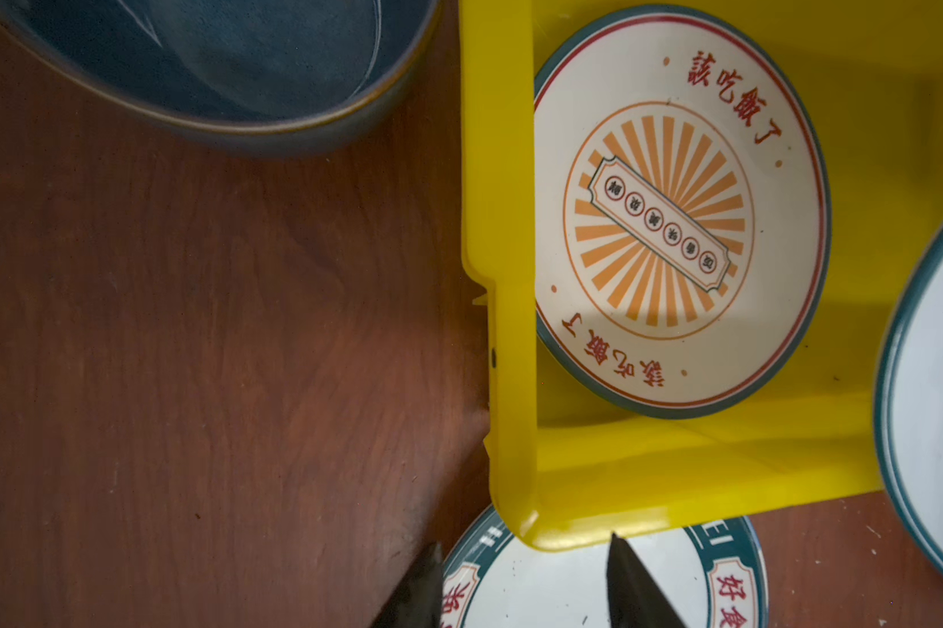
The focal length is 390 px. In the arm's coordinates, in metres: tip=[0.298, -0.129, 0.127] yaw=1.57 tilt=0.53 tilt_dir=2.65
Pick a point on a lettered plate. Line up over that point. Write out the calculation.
Lettered plate: at (523, 599)
Where the gripper would land: (504, 520)
Offset right in the picture ≈ 0.031 m
Offset up in the picture ≈ -0.082 m
Picture right, in the arm's axes = (cos(yaw), sin(yaw)) = (cos(1.57), sin(1.57)) = (0.001, 1.000)
Picture up, in the arm's axes = (-sin(yaw), cos(yaw)) = (-1.000, 0.001)
Move = offset right × picture right + offset up × picture up = 0.031 × (0.001, 1.000) + (-0.082) × (-1.000, 0.001) = (0.082, 0.031) m
Goal = tip + move = (0.298, -0.129) + (0.082, 0.031) = (0.380, -0.098) m
Distance to move = √(0.082² + 0.031²) = 0.088 m
Lined up before the move (within 0.02 m)? 0.088 ≥ 0.02, so no
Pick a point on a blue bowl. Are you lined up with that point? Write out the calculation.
Blue bowl: at (267, 68)
Where the gripper would land: (504, 520)
Offset right in the picture ≈ -0.088 m
Offset up in the picture ≈ 0.163 m
Picture right, in the arm's axes = (cos(yaw), sin(yaw)) = (cos(1.57), sin(1.57)) = (0.001, 1.000)
Picture up, in the arm's axes = (-sin(yaw), cos(yaw)) = (-1.000, 0.001)
Move = offset right × picture right + offset up × picture up = -0.088 × (0.001, 1.000) + 0.163 × (-1.000, 0.001) = (-0.163, -0.088) m
Goal = tip + move = (0.298, -0.129) + (-0.163, -0.088) = (0.135, -0.217) m
Distance to move = √((-0.163)² + (-0.088)²) = 0.185 m
Lined up (within 0.02 m)? 0.185 ≥ 0.02, so no
